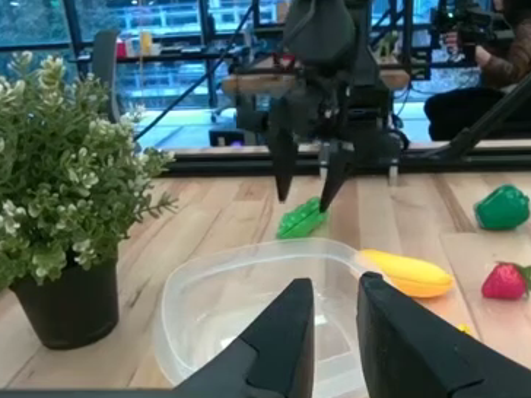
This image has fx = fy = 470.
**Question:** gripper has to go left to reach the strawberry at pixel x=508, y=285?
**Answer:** no

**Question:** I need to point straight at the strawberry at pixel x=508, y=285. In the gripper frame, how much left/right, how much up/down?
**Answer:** right 7.2 inches / down 5.6 inches

